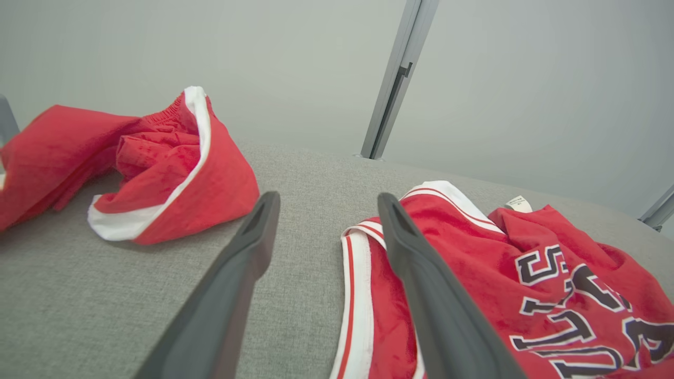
depth order the spot at pixel x=585, y=99 vs the jersey at x=526, y=274 - farther: spot at pixel x=585, y=99
the shorts at x=158, y=168 distance from the jersey at x=526, y=274 (inches): 11.7
the spot at pixel x=606, y=135 / the spot at pixel x=536, y=203 distance (inches): 22.4
which farther the spot at pixel x=536, y=203 or the spot at pixel x=66, y=228: spot at pixel x=536, y=203
distance camera to the shorts at x=158, y=168 (inches): 7.6
closer one (the spot at pixel x=606, y=135, the spot at pixel x=251, y=230): spot at pixel x=251, y=230
camera-to-spot at pixel x=71, y=145 distance (inches): 7.1
Euclidean the spot at pixel x=136, y=122–the spot at pixel x=66, y=228 (inches): 4.1
